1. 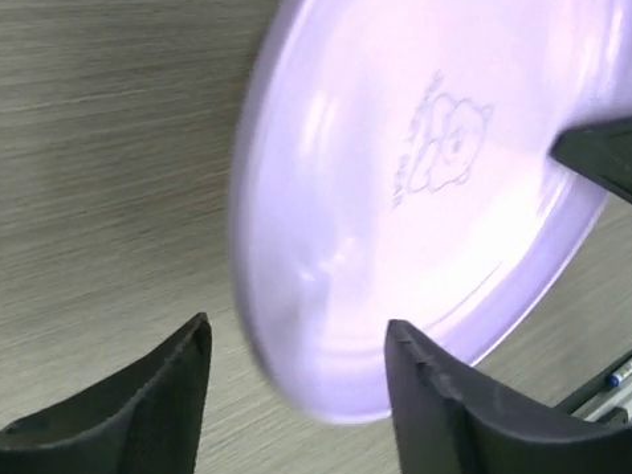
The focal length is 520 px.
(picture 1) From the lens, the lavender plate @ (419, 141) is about 161 mm away.
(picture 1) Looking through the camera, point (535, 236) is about 225 mm away.
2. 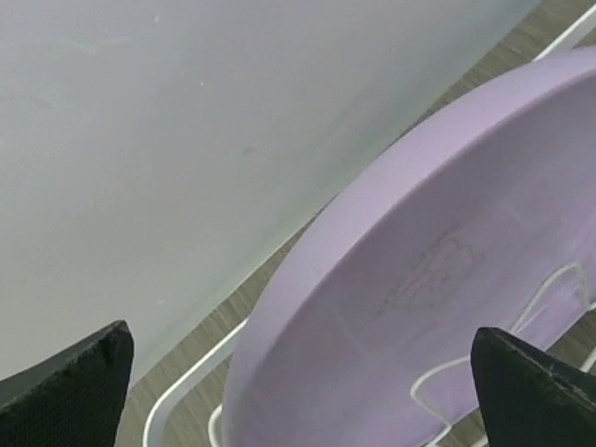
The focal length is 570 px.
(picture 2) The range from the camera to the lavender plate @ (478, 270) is 205 mm.
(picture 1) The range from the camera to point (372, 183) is 154 mm.
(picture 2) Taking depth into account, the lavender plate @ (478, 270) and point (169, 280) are 220 mm apart.
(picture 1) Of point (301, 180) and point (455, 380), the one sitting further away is point (301, 180).
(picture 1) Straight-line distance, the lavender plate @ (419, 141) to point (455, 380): 88 mm.
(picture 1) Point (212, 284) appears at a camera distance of 300 mm.
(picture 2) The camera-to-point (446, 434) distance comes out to 274 mm.
